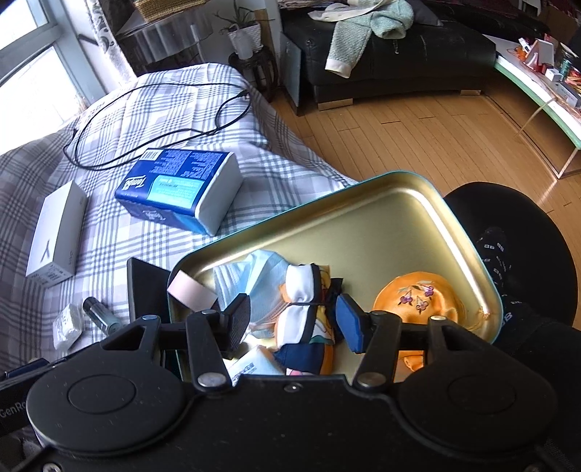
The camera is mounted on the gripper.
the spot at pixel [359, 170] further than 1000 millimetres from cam Nope.
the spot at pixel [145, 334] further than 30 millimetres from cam Yep.
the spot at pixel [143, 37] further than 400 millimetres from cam Yep.
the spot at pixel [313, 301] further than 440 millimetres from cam Nope.
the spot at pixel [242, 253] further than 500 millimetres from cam Nope.
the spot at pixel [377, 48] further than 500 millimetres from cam Yep.
